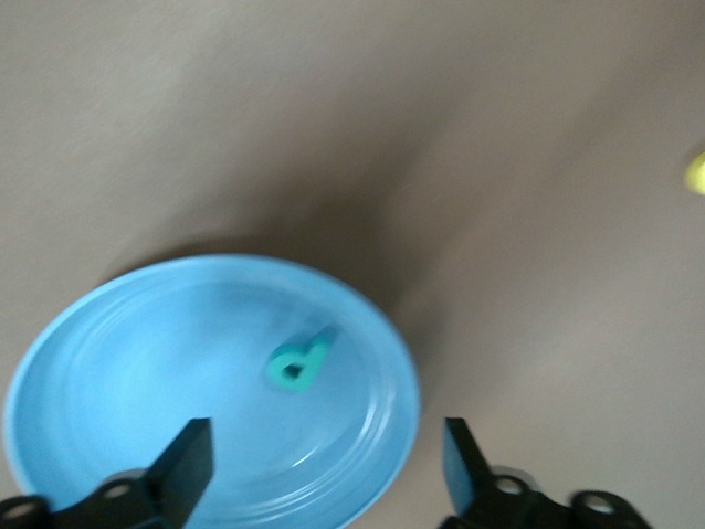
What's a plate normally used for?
It's normally used for holding or serving food.

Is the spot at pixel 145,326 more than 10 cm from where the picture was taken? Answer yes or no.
Yes.

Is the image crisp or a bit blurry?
It's a bit blurry overall.

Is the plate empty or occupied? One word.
Occupied

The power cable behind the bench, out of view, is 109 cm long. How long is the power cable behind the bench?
The power cable is 109 cm long.

